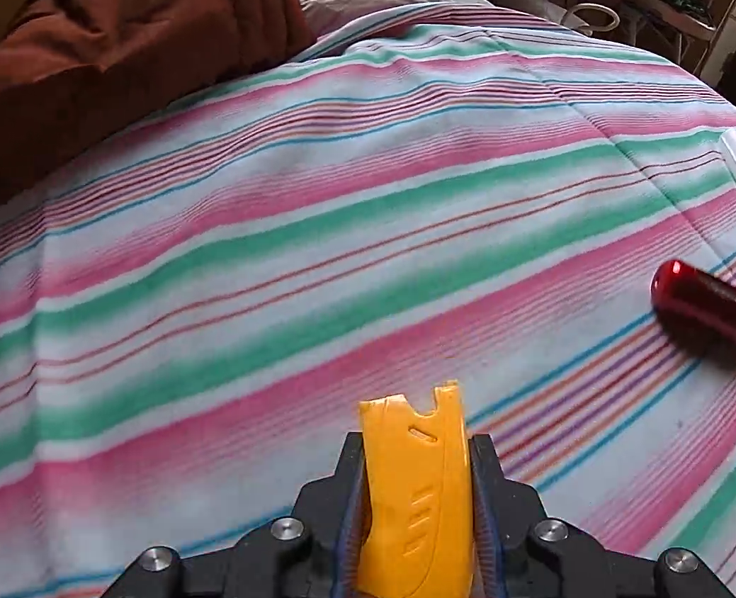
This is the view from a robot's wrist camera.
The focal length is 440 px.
Is the point at (608, 530) or the point at (409, 205) the nearer one?
point at (608, 530)
Distance between the point at (608, 530) and the point at (421, 178) please
Use cm.
16.7
Any idea how far the point at (409, 205) is from the point at (373, 250) (cm)?
3.2
The point at (421, 164) or the point at (179, 265), which one's closer?
point at (179, 265)
In this picture, how far from the camera is the point at (373, 250) (cm)?
17.3
Who's farther from the camera here, the point at (442, 324) or the point at (421, 178)?
point at (421, 178)
